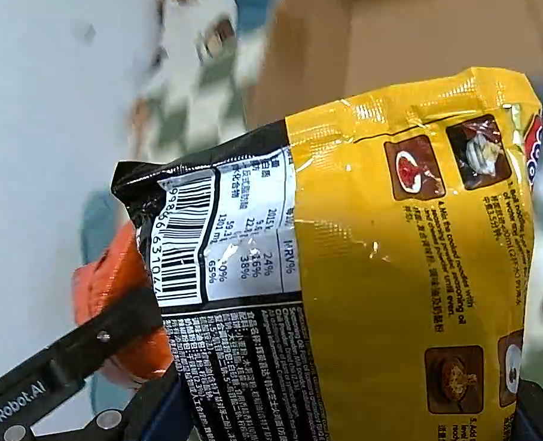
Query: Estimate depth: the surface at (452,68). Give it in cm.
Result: I'd estimate 28.6 cm.
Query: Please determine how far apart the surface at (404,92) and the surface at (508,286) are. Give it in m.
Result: Roughly 0.051 m in a straight line.
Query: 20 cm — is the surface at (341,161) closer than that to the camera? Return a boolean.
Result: true
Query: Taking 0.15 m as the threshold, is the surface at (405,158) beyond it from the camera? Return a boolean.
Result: false
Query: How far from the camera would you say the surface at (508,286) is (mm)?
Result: Maybe 65 mm.
